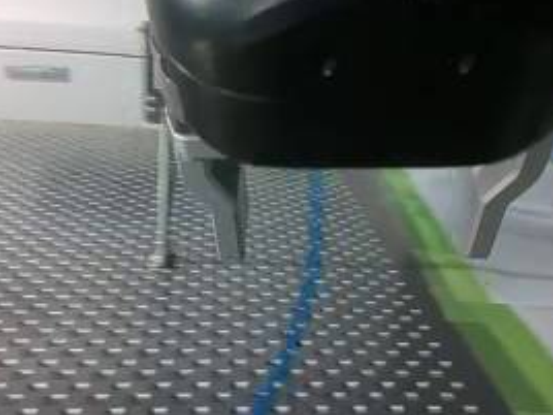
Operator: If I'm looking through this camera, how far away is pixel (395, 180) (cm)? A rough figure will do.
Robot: approx. 70 centimeters
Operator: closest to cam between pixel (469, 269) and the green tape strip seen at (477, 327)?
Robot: the green tape strip seen at (477, 327)
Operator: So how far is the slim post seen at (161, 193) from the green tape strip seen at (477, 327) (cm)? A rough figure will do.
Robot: approx. 23 centimeters
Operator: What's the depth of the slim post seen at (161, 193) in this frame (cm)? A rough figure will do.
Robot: approx. 44 centimeters
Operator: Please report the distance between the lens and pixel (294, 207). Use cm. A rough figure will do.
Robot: approx. 60 centimeters
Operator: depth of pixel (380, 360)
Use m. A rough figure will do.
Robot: approx. 0.36 meters
